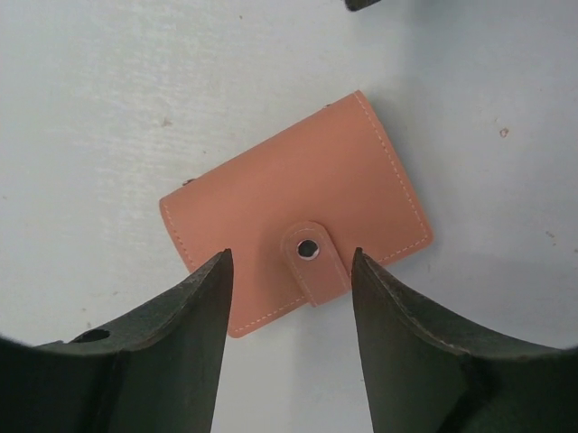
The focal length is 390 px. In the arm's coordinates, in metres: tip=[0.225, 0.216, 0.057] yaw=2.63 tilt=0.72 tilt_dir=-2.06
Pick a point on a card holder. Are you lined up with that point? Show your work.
Card holder: at (309, 198)
Going straight down, the gripper lands at: (292, 248)
Gap right in the image ≈ 0.007 m
Gap up in the image ≈ 0.020 m
Image right, in the arm's axes = (cos(yaw), sin(yaw)) = (cos(2.63), sin(2.63)) = (-0.872, 0.490)
Image up, in the arm's axes = (-sin(yaw), cos(yaw)) = (-0.490, -0.872)
Move = gap right × image right + gap up × image up = 0.007 × (-0.872, 0.490) + 0.020 × (-0.490, -0.872) = (-0.016, -0.014) m
Goal = tip + move = (0.225, 0.216) + (-0.016, -0.014) = (0.209, 0.202) m
Distance to move = √((-0.016)² + (-0.014)²) = 0.021 m
Lined up (within 0.02 m)? 0.021 ≥ 0.02, so no
